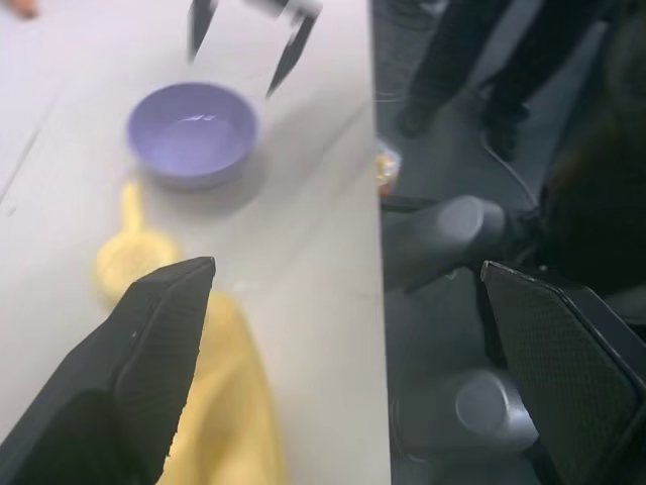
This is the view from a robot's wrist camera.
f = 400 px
Operator: Tell me the distance between the camera and pixel (480, 427). Answer in centimetres.
Robot: 40 cm.
Operator: Is there a bowl in view? Answer yes or no.
Robot: Yes.
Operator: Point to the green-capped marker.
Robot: Green-capped marker not found.
Operator: depth of pixel (478, 396)
Answer in centimetres.
Robot: 41 cm.
